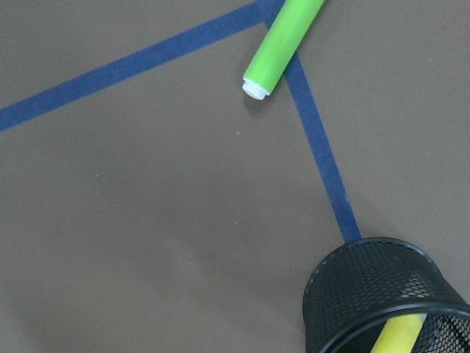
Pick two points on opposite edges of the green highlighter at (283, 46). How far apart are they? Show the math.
Physical span ≈ 1.5 cm
Opposite edges: (266, 36), (294, 52)
Span in the image = √((294 - 266)² + (52 - 36)²) = 32 px
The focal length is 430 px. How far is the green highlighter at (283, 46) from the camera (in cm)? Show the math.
Distance = focal length × physical span / span in the image = 430 × 1.5 / 32 = 20.2 cm
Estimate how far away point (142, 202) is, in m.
0.234
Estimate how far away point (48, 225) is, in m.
0.237
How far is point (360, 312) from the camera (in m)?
0.152
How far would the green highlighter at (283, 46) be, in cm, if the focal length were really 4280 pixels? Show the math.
Distance = focal length × physical span / span in the image = 4280 × 1.5 / 32 = 200.6 cm
